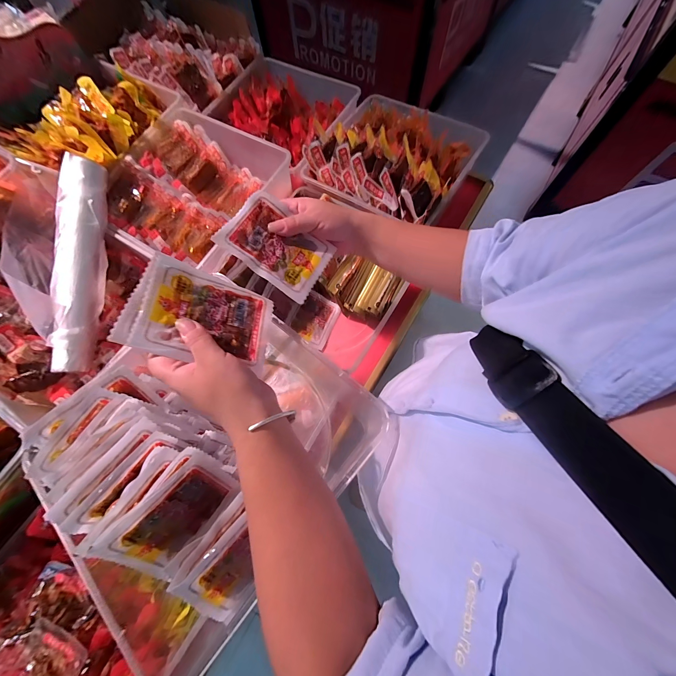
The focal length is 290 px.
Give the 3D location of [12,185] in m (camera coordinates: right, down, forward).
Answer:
(-0.512, -0.240, 0.451)

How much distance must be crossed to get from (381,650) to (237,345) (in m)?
0.244

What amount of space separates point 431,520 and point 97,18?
3.700ft

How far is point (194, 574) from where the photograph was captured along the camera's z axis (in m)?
0.262

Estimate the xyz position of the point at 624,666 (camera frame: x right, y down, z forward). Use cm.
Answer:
(10.7, 12.3, 10.8)

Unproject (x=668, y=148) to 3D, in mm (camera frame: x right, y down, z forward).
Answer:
(1159, -666, 1005)

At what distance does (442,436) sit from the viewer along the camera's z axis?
0.712 ft

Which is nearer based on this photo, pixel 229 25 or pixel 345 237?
pixel 345 237

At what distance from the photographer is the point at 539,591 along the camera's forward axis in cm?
13.5

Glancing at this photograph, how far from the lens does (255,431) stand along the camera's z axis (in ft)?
0.728

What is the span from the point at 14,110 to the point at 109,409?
73.2 centimetres

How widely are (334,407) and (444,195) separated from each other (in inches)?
17.30

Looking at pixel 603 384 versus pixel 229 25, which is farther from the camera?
pixel 229 25

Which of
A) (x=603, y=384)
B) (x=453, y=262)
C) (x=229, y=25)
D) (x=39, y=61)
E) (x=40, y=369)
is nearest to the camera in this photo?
(x=603, y=384)

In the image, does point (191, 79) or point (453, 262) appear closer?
point (453, 262)

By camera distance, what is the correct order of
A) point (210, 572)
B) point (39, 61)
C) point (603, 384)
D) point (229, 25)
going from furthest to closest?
1. point (229, 25)
2. point (39, 61)
3. point (210, 572)
4. point (603, 384)

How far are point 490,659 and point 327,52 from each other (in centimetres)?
222.6

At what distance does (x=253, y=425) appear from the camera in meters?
0.222

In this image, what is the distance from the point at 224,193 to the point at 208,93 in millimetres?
292

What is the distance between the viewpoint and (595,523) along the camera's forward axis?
13.7 cm

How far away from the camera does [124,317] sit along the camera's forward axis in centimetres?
23.6

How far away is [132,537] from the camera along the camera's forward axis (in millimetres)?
273

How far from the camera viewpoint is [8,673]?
1.174 feet
